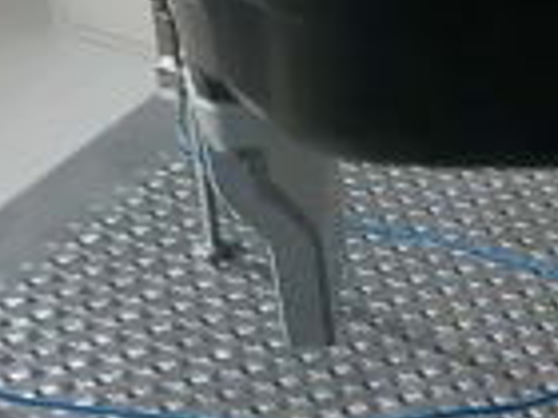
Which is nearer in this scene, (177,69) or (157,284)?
(177,69)

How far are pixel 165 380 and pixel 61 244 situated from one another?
12.9cm

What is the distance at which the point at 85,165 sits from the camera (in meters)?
0.772

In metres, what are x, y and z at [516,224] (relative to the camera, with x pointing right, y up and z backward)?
(0.138, -0.009, -0.698)

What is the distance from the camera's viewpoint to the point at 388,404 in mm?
597

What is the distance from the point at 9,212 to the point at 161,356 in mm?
158

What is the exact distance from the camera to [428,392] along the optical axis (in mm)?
601

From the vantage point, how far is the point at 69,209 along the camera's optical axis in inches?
29.11

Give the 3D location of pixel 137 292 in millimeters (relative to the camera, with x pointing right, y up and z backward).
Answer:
(-76, -46, -675)

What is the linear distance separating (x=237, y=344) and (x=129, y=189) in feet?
0.505

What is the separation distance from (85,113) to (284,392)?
1506mm

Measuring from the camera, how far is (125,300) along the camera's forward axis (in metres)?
0.672

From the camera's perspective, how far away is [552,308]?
63.9 cm

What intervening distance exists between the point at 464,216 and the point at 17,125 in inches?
57.01

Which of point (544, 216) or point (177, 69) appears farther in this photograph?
point (544, 216)

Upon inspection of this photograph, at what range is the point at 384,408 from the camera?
0.594 metres

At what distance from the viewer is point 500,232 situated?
2.272ft

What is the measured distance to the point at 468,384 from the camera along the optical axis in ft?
1.973

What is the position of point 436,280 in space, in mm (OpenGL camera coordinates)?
(86, -40, -664)

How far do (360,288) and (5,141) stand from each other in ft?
4.730
